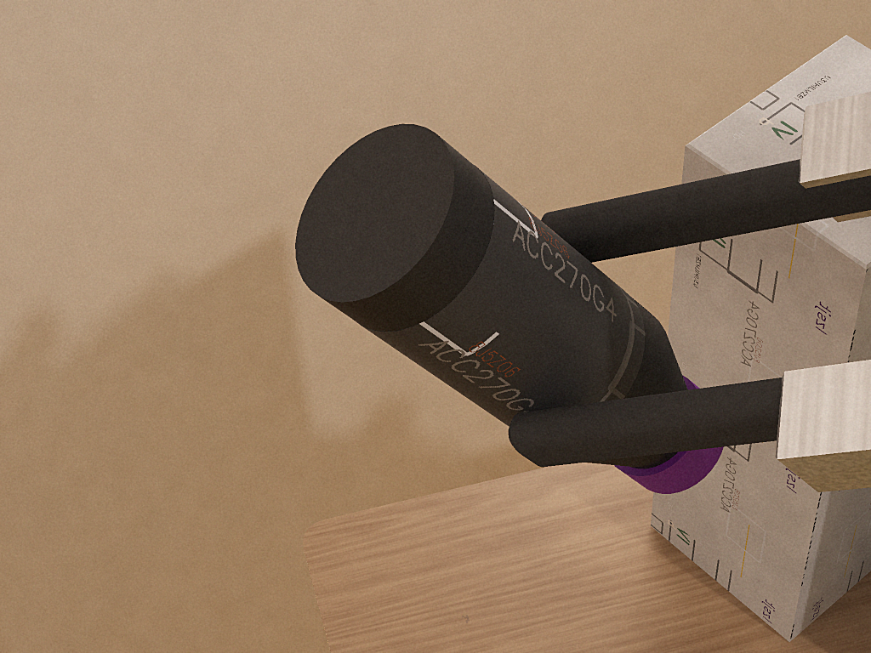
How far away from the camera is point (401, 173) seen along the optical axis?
40.2cm

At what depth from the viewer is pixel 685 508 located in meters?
0.679

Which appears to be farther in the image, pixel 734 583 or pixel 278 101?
pixel 278 101

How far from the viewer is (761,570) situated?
66.0cm

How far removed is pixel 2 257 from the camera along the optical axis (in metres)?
0.885

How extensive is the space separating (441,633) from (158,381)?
37.1cm

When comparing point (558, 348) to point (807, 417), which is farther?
point (558, 348)

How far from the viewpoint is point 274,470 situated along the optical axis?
1.123m

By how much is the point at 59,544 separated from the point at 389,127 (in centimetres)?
69.2

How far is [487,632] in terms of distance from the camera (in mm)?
681

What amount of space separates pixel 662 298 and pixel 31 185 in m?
0.516

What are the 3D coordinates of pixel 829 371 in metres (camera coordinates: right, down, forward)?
(0.082, 0.009, 0.383)

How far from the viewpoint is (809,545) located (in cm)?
62.6

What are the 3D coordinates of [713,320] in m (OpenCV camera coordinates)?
(0.090, -0.002, 0.597)

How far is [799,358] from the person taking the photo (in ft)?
1.874

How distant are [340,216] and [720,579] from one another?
32.9cm

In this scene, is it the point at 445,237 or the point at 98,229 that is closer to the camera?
the point at 445,237
